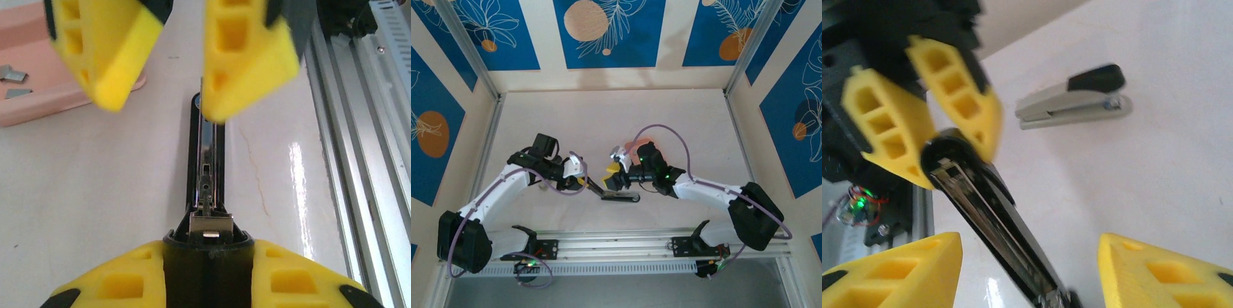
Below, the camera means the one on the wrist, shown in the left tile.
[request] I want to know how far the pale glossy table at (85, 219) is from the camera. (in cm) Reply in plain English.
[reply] Measured from the camera, the pale glossy table at (85, 219) is 25 cm away.
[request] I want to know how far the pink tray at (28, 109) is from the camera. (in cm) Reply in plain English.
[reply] Measured from the camera, the pink tray at (28, 109) is 27 cm away.
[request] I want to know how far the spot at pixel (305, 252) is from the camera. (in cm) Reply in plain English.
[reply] Measured from the camera, the spot at pixel (305, 252) is 24 cm away.
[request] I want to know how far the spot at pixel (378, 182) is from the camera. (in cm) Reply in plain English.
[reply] Measured from the camera, the spot at pixel (378, 182) is 27 cm away.
